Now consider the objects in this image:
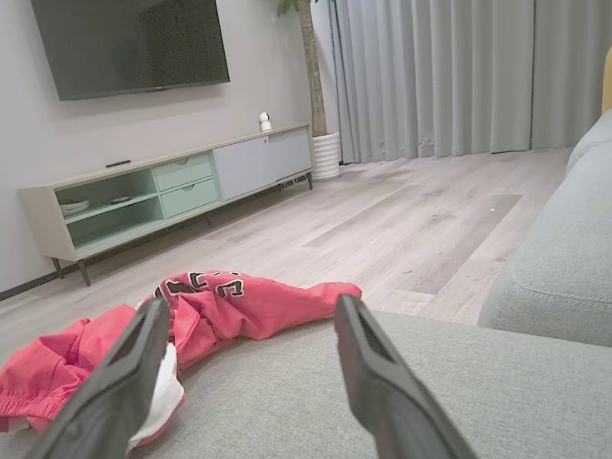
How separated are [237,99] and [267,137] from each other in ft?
1.692

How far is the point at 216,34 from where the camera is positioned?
2.816 meters

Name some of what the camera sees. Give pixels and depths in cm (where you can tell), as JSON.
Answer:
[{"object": "garment", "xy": [179, 326]}, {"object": "low TV cabinet", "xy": [179, 185], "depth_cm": 228.5}]

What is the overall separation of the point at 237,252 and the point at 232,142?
864 millimetres

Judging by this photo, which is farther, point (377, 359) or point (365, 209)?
point (365, 209)

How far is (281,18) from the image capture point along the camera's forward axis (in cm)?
348.8

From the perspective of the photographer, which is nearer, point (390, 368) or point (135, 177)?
point (390, 368)

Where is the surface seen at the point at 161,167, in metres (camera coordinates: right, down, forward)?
(-0.778, -0.341, 2.184)

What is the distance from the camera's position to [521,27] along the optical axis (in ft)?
10.816

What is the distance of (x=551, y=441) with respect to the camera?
0.259m

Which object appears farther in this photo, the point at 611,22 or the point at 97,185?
the point at 611,22

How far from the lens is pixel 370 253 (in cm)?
175.1

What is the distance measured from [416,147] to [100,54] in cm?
274.7

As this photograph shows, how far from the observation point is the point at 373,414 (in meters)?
0.080

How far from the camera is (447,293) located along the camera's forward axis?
4.305ft

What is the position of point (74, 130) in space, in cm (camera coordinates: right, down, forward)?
(-124.5, -54.3, 212.6)

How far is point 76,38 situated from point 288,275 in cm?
164.6

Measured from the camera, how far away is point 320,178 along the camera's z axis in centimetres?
365.8
